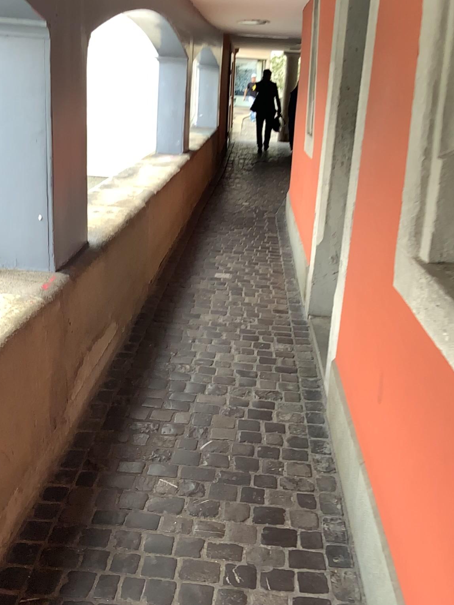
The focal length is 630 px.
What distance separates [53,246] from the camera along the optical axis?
2.39 metres

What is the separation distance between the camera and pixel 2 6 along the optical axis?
72.5 inches

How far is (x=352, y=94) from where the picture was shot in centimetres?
327

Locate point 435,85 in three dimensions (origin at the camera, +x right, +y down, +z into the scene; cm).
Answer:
(48, -50, 147)

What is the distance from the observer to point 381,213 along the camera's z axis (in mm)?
1982

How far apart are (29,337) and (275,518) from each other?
100 cm

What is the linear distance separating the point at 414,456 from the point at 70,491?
1247 mm

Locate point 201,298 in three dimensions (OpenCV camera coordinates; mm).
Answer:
(-165, -21, 4062)

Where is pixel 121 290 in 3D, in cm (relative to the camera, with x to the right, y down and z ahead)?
(-54, -6, 326)

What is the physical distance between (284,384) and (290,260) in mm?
1991

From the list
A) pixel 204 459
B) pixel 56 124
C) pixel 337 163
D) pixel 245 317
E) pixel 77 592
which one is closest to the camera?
pixel 77 592

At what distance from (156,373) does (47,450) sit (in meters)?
0.93

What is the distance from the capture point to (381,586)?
1.59 m

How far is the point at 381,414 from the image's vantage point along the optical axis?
182cm

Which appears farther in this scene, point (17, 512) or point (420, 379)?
point (17, 512)

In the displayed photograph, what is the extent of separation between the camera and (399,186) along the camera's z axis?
191cm

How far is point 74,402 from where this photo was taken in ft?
8.21

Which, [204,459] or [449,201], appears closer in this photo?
[449,201]

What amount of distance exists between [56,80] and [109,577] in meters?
1.64

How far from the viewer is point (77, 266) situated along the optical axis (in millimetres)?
2493

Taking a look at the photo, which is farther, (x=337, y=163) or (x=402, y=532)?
(x=337, y=163)

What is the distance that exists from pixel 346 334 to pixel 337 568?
795 mm

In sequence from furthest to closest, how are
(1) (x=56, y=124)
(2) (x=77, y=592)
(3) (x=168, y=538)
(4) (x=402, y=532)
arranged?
(1) (x=56, y=124)
(3) (x=168, y=538)
(2) (x=77, y=592)
(4) (x=402, y=532)
